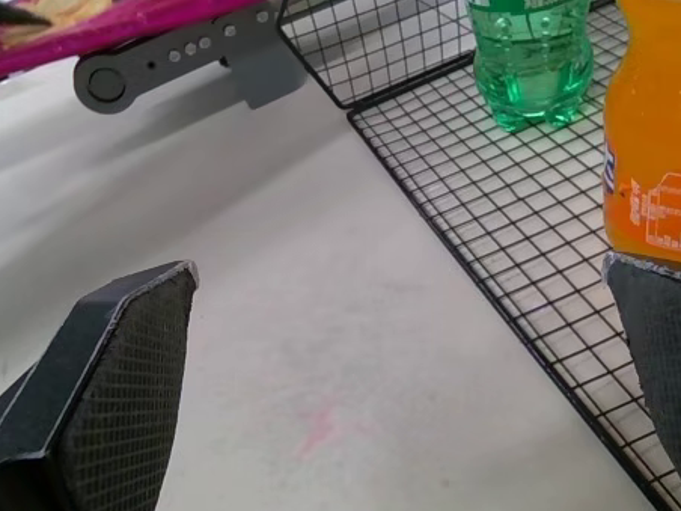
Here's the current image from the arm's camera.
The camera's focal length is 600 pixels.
(1) The point at x=127, y=231 nearer to the lens than the point at x=326, y=468? Answer yes or no.
Solution: no
(2) Give the depth of the point at x=30, y=208 relative to the camera.
Solution: approximately 16.2 inches
(3) Along the viewing direction, how far away is the point at x=412, y=315?
Solution: approximately 10.0 inches
(4) What's the range from the camera to the point at x=299, y=263?
Solution: approximately 11.8 inches
